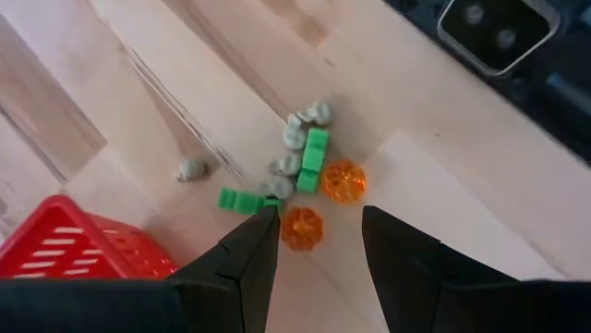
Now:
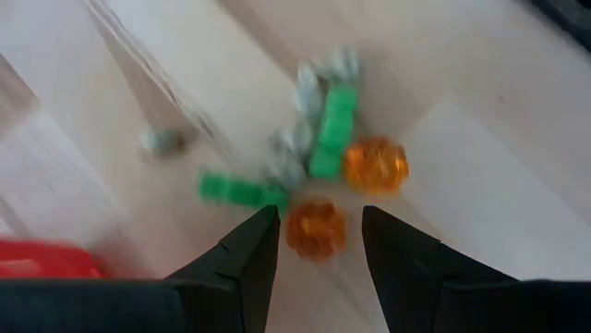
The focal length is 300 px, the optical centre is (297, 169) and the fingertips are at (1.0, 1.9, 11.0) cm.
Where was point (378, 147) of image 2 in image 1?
[343, 170]
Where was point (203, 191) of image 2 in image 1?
[222, 202]
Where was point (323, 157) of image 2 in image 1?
[305, 178]
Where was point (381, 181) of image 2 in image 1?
[347, 193]
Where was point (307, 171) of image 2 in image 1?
[295, 187]
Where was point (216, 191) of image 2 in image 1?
[231, 202]
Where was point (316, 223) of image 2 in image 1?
[302, 224]
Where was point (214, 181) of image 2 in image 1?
[230, 195]
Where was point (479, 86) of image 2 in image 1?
[421, 123]
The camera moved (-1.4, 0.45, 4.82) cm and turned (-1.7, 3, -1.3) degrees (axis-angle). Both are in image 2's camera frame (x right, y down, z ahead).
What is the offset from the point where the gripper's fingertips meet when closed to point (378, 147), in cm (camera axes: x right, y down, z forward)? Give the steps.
In image 1: (343, 170)
Lens distortion: small
Without the rotation = (343, 170) rotated by (1.7, -3, 1.3) degrees = (327, 162)
Parallax in x = 327 - 378 = -51 px
Pixels from centre = 327 - 297 = 30 px
Depth = (focal length * move right - pixels from centre * move ahead) / parallax = (300 * (-1.4) - 30 * 4.82) / (-51) = (-420 - 144.6) / (-51) = -564.6 / (-51) = 11.1 cm
Right of the camera = (x - centre x) * depth / focal length = (378 - 297) * 11.1 / 300 = 3.0 cm
Down from the camera = (y - centre y) * depth / focal length = (147 - 169) * 11.1 / 300 = -0.8 cm
Offset = (right, down, depth) - fingertips = (3.0, -0.8, 11.1) - (1.0, 1.9, 11.0) = (2.0, -2.7, 0.1) cm
Would closing now pinch that exact spot? no
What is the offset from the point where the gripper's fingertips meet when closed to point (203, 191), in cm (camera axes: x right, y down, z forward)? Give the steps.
In image 1: (222, 202)
Lens distortion: small
Without the rotation = (222, 202) rotated by (1.7, -3, 1.3) degrees = (205, 192)
Parallax in x = 205 - 203 = 2 px, too small to triangulate
Estimated depth ~ 11.4 cm
Right of the camera = (x - centre x) * depth / focal length = (203 - 297) * 11.4 / 300 = -3.6 cm
Down from the camera = (y - centre y) * depth / focal length = (191 - 169) * 11.4 / 300 = 0.8 cm
Offset = (right, down, depth) - fingertips = (-3.6, 0.8, 11.4) - (1.0, 1.9, 11.0) = (-4.6, -1.1, 0.4) cm
Would closing now pinch that exact spot? maybe
